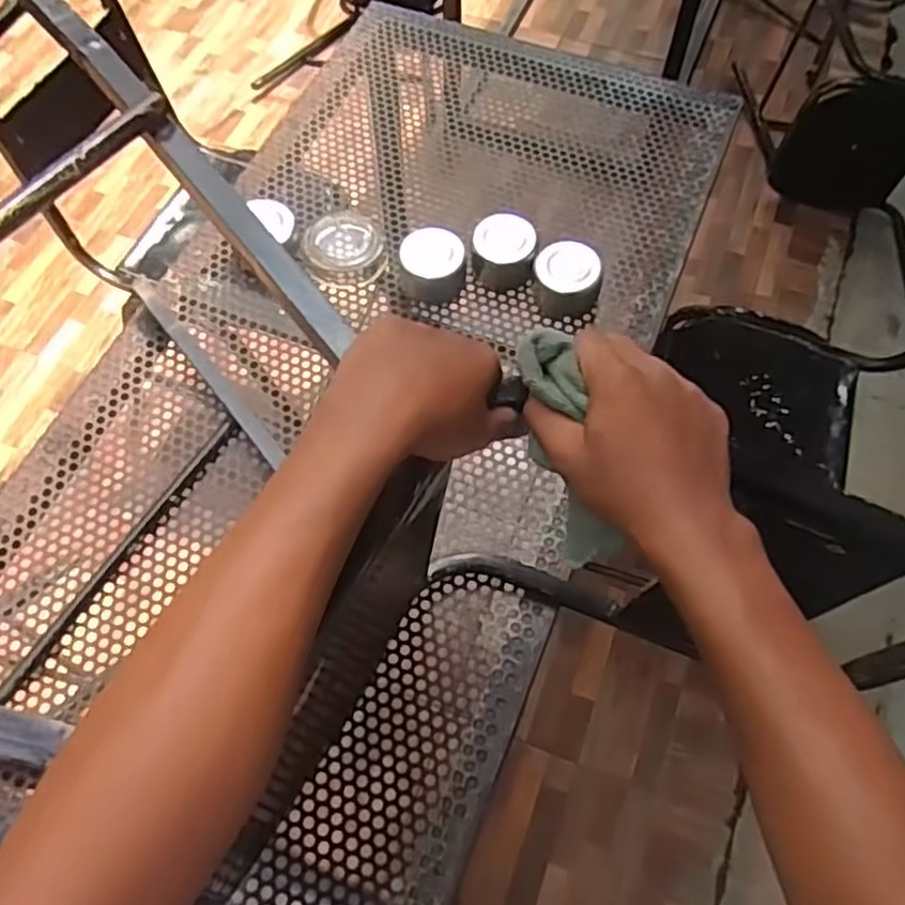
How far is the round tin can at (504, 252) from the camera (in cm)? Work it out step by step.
Edge pixels: (504, 212), (504, 292)
Physical size: about 9.6 cm
Size in pixels = 292 - 212 = 80 px
Focal length: about 750 px
Distance from the camera = focal length * physical size / size in pixels = 750 * 9.6 / 80 = 90.0 cm
